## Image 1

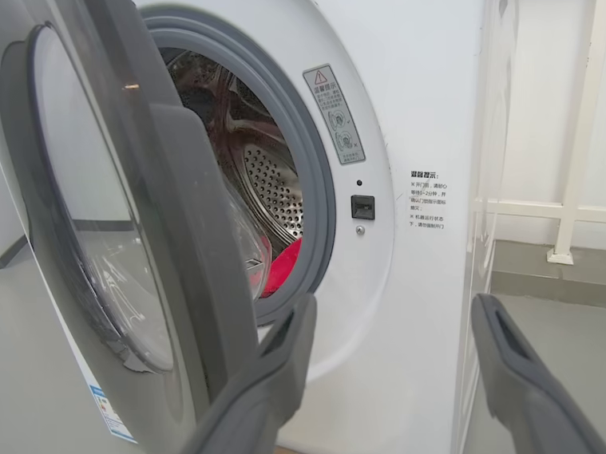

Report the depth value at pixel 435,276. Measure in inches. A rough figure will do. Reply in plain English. Pixel 435,276 appears at a camera distance of 12 inches.
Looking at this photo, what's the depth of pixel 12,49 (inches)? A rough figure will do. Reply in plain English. The range from the camera to pixel 12,49 is 17 inches.
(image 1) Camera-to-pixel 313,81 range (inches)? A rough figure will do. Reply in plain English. The camera sees pixel 313,81 at a depth of 13 inches.
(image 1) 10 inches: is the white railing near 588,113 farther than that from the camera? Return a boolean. True
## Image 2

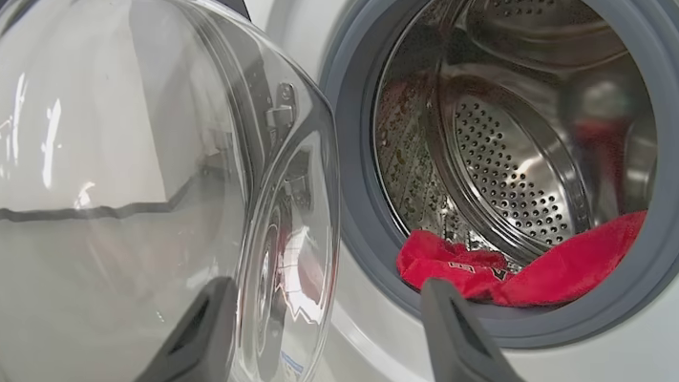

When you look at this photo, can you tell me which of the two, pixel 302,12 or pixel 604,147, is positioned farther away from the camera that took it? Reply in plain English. From the camera's viewpoint, the farther of pixel 302,12 and pixel 604,147 is pixel 604,147.
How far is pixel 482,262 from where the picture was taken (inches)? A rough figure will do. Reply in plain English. The scene depth at pixel 482,262 is 19 inches.
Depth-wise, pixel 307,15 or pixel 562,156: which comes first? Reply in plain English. Comparing how far pixel 307,15 and pixel 562,156 are from the camera, the nearer is pixel 307,15.
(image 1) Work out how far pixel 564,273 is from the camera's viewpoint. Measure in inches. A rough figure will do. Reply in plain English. From the lens, pixel 564,273 is about 35 inches away.
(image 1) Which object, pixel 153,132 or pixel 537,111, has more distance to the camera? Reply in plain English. Of pixel 153,132 and pixel 537,111, the one farther from the camera is pixel 537,111.
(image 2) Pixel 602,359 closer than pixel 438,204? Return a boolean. True
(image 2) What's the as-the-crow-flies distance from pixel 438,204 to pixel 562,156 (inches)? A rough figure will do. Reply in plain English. As the crow flies, pixel 438,204 to pixel 562,156 is 7 inches.
